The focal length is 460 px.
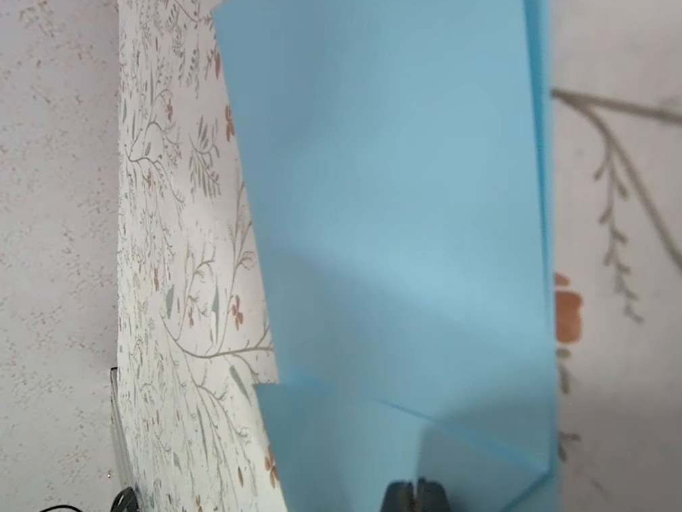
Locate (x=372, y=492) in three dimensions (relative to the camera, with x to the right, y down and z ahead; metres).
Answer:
(0.009, 0.057, 0.117)

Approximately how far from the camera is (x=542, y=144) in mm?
69

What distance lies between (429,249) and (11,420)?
0.75 m

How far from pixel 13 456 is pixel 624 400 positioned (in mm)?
808

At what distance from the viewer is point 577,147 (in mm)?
64

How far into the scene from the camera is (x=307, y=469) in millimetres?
150

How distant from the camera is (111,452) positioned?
741mm

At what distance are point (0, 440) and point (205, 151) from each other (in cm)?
61.8

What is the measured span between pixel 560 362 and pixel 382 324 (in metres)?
0.05

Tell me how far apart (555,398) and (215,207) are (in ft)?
0.64

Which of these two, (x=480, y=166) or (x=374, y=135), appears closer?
(x=480, y=166)

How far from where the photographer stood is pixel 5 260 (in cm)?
60.9

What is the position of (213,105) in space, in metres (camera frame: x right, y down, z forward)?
(-0.059, -0.068, 0.232)

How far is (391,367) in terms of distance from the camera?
4.20 inches

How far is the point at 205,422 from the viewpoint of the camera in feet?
0.87

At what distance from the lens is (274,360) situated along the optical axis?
173mm

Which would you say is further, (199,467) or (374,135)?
(199,467)

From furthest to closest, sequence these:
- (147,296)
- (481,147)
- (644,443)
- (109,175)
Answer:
(109,175) → (147,296) → (481,147) → (644,443)

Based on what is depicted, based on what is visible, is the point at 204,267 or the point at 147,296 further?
the point at 147,296

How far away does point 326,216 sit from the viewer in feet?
0.42

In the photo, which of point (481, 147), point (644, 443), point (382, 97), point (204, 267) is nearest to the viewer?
point (644, 443)

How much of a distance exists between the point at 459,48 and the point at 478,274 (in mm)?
39

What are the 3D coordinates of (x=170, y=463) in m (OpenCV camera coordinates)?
(-0.118, 0.139, 0.353)
